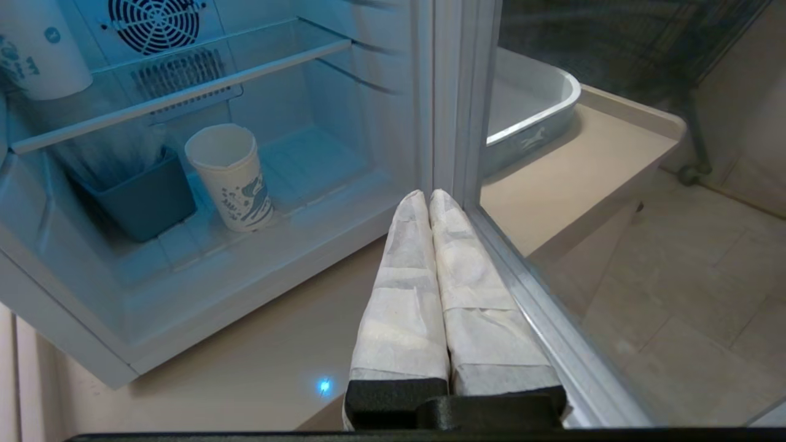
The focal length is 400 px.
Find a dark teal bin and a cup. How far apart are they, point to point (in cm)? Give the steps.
Dark teal bin: pixel (145, 199), depth ~ 42.0 cm
Cup: pixel (230, 178), depth ~ 37.9 cm
Gap across the image ~ 10.8 cm
Depth gap = 42.0 - 37.9 = 4.1 cm
Distance = sqrt(gap across the image**2 + depth gap**2) = sqrt(10.8**2 + 4.1**2) = 11.6 cm
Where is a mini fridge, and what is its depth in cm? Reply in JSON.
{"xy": [183, 307], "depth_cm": 38.0}
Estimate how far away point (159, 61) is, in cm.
42.5
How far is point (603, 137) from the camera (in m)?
0.656
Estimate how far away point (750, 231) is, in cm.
172.8
